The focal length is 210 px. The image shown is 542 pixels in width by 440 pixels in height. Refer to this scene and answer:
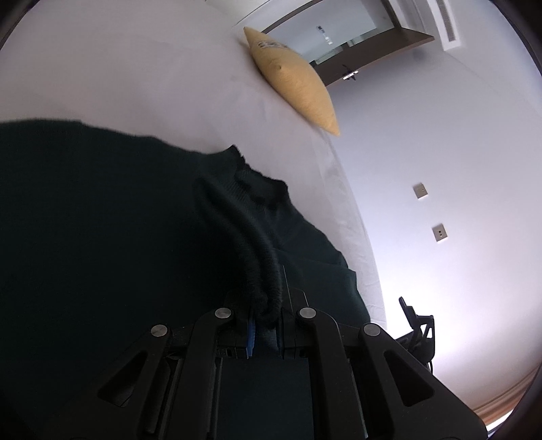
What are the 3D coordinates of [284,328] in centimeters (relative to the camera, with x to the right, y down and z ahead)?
(0.8, 4.4, 7.7)

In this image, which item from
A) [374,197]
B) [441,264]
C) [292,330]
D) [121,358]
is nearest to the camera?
[121,358]

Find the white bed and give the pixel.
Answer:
[118,68]

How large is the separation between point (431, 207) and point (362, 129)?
0.945 meters

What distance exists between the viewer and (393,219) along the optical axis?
1.428 metres

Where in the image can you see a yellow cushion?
(294,78)

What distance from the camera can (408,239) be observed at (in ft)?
4.351

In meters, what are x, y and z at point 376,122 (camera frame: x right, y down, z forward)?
(1.034, -0.907, 1.598)

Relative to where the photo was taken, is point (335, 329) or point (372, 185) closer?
point (335, 329)

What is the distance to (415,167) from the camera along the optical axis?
4.429ft

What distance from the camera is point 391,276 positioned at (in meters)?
1.361

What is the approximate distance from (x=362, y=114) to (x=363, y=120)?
7.5cm

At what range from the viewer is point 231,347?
71 millimetres

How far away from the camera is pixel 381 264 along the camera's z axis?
4.675 feet

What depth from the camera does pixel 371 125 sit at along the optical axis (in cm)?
162.7

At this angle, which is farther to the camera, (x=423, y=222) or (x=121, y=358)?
(x=423, y=222)

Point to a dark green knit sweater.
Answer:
(101, 220)

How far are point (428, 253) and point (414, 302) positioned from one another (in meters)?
0.386

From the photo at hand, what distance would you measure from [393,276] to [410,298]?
0.751 ft

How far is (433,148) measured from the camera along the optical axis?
1.244 meters
